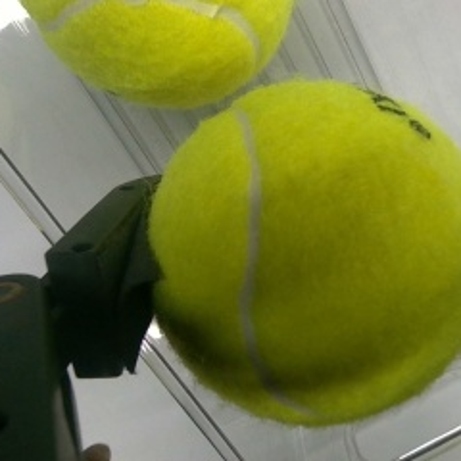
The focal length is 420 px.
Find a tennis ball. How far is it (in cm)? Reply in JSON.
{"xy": [317, 231], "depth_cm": 6.7}
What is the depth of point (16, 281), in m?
0.074
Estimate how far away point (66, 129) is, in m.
0.147
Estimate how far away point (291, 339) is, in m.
0.070
